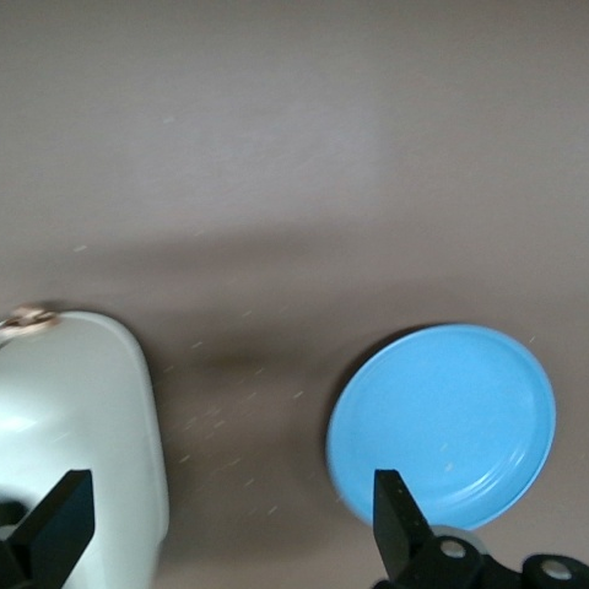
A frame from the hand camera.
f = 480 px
How far is the blue plate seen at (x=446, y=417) displaced sideways from the gripper fingers? Roughly is fine.
Right: 172 mm
How far is the toaster displaced sideways from the gripper fingers? Roughly is fine.
Left: 108 mm
how far do I still have to push forward to be even with the toaster
Roughly is fine.
72 mm
